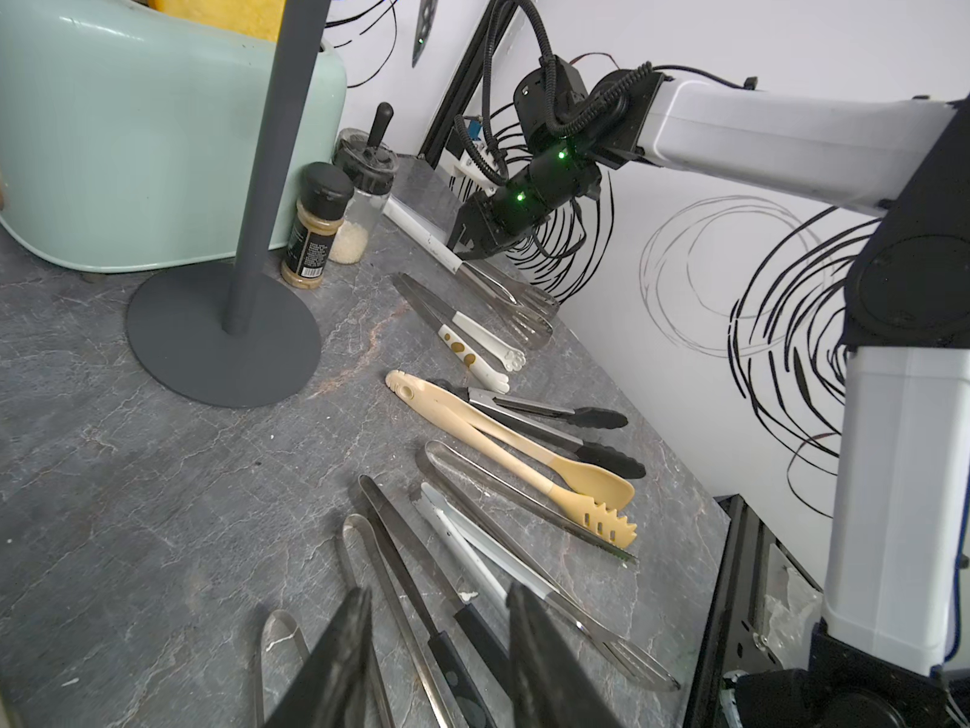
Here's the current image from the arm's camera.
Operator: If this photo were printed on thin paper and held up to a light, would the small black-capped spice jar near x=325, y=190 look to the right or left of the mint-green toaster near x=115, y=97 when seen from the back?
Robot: Left
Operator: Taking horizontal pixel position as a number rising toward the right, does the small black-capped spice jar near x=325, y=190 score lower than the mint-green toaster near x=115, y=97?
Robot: No
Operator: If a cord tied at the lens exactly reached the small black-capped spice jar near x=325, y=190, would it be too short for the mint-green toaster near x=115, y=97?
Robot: No
